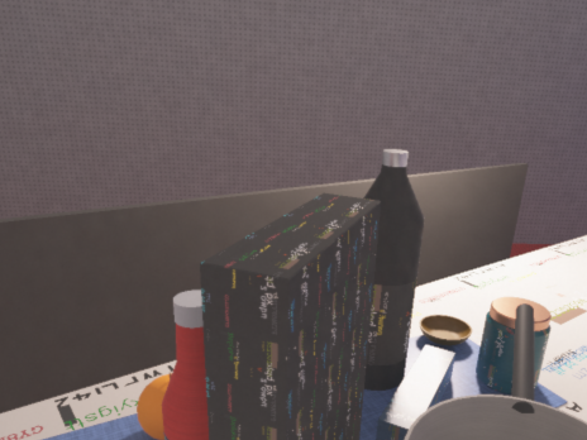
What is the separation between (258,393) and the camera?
28.5cm

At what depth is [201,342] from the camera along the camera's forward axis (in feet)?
1.240

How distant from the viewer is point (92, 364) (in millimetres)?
962

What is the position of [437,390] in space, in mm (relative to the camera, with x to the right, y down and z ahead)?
(176, 209, 582)

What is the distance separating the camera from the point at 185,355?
38.0 centimetres

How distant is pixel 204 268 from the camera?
0.277m

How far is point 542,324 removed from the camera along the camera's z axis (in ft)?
1.979

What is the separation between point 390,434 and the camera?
52.6 cm

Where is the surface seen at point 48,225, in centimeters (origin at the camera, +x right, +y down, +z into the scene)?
(-39.6, 1.3, 86.6)

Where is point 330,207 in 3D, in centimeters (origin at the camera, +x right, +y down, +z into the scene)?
(3.0, -0.9, 39.5)

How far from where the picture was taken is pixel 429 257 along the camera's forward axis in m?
1.446

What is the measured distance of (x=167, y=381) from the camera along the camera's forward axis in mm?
549
